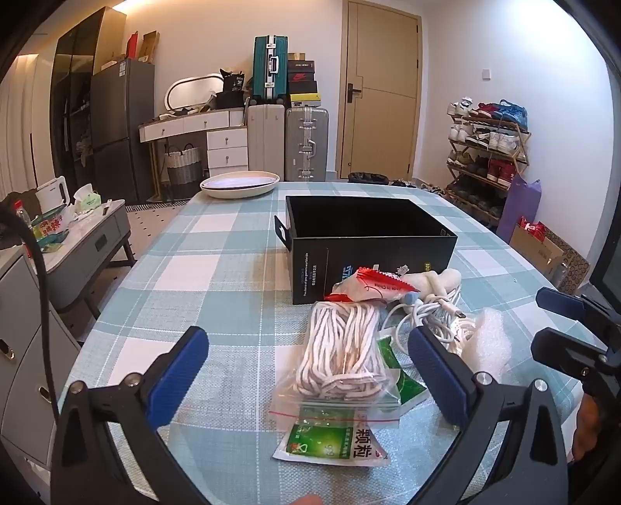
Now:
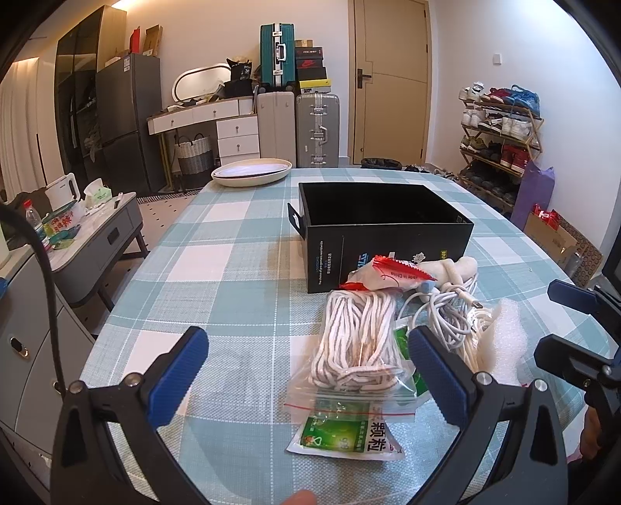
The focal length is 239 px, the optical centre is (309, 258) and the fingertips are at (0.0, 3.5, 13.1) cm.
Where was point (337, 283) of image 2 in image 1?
[322, 295]
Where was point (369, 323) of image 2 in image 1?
[353, 333]
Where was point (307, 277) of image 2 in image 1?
[292, 289]
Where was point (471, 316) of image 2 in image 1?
[455, 326]
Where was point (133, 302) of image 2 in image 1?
[120, 309]
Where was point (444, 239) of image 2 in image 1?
[428, 252]
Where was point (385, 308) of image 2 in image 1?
[369, 319]
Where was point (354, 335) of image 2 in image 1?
[338, 345]
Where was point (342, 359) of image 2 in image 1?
[326, 367]
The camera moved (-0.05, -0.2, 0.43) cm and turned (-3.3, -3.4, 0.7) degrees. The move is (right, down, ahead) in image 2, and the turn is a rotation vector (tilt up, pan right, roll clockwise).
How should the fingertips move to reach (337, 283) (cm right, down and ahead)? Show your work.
Match in image 1: (322, 295)
Lens distortion: small
Without the rotation = (322, 295) rotated by (3.3, 3.4, -0.7) degrees = (337, 281)
Disparity in y = 281 − 283 = -2 px, too small to triangulate
Depth ≈ 22.8 cm
Right of the camera = (x − centre x) × depth ÷ focal length = (337 − 309) × 22.8 ÷ 239 = 2.7 cm
Down from the camera = (y − centre y) × depth ÷ focal length = (283 − 258) × 22.8 ÷ 239 = 2.4 cm
From the fingertips = (right, down, depth) − fingertips = (2.7, 2.4, 22.8) − (0.0, 3.5, 13.1) = (2.7, -1.1, 9.7) cm
Is that point where the fingertips would close? no
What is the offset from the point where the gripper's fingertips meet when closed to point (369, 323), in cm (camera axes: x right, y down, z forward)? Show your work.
Match in image 1: (353, 333)
Lens distortion: small
Without the rotation = (353, 333) rotated by (3.3, 3.4, -0.7) degrees = (368, 318)
Disparity in y = 318 − 323 = -5 px, too small to triangulate
Depth ≈ 16.0 cm
Right of the camera ≈ 4.2 cm
Down from the camera ≈ 4.5 cm
From the fingertips = (right, down, depth) − fingertips = (4.2, 4.5, 16.0) − (0.0, 3.5, 13.1) = (4.2, 1.0, 2.9) cm
Is that point where the fingertips would close? no
